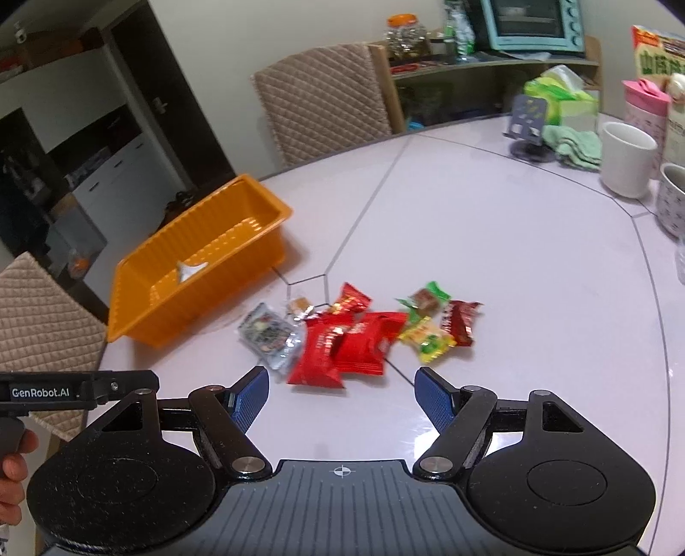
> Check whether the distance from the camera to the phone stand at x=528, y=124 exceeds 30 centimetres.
Yes.
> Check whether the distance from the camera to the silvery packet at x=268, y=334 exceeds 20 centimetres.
Yes.
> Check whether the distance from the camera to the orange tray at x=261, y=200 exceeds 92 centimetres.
No.
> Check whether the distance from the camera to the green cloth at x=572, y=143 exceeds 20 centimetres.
Yes.
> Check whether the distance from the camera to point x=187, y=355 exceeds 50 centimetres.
No.
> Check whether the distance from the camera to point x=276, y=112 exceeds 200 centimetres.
No.
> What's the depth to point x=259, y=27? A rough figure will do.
It's 92 centimetres away.
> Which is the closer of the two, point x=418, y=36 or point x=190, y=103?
I'd say point x=418, y=36.
